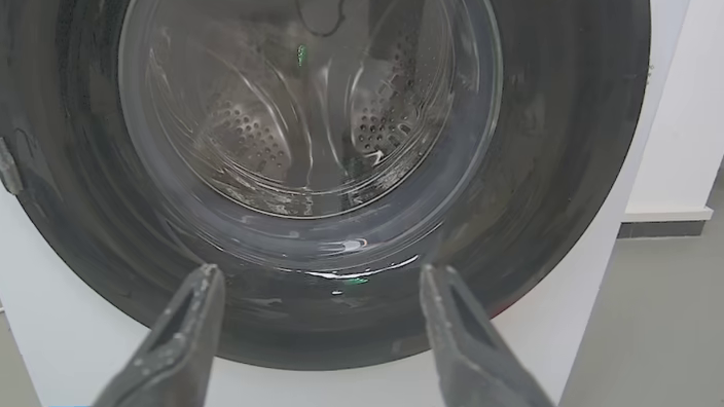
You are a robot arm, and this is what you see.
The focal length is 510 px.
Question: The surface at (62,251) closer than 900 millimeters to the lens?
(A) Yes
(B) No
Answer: (A)

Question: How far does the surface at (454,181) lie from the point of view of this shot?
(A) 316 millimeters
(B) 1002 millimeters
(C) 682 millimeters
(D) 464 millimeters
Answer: (D)

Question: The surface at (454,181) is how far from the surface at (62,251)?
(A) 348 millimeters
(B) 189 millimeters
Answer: (A)

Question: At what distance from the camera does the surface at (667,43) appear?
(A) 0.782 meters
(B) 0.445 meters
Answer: (B)

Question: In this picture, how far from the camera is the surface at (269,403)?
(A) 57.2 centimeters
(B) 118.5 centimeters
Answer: (A)

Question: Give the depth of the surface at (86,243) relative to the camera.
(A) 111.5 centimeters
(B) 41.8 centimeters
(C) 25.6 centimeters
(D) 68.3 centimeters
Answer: (B)

